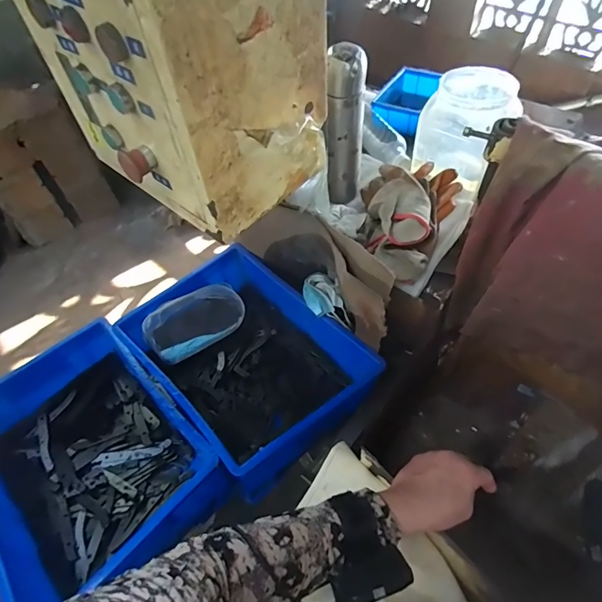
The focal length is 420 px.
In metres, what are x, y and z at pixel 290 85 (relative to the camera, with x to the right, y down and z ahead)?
(-0.011, -0.235, 0.455)

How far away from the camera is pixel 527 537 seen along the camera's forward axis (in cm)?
53.1

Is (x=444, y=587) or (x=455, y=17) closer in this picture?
(x=444, y=587)

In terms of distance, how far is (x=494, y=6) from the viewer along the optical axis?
6.881 feet

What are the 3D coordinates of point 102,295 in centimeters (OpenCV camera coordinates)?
(-85.9, -2.4, 180.6)

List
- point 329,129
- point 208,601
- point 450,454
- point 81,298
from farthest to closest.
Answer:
1. point 81,298
2. point 329,129
3. point 450,454
4. point 208,601

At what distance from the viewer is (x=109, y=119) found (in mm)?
499

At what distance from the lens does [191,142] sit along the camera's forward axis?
39.7 cm

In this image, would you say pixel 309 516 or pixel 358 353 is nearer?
pixel 309 516

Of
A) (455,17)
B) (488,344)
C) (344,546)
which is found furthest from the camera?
(455,17)

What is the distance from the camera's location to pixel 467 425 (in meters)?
0.73

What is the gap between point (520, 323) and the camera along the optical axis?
0.51 m

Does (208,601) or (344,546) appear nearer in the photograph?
(208,601)

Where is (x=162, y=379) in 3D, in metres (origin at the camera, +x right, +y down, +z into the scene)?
(-0.232, 0.131, 0.702)

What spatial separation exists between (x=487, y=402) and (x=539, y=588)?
289 mm

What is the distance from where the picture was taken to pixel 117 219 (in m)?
2.00

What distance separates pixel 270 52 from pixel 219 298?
513 mm

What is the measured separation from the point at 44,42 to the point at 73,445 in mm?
624

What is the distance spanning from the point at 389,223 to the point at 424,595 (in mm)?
475

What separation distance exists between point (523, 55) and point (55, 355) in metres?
2.41

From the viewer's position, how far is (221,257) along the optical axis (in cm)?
85.7

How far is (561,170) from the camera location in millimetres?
462

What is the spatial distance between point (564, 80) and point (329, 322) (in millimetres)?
2037
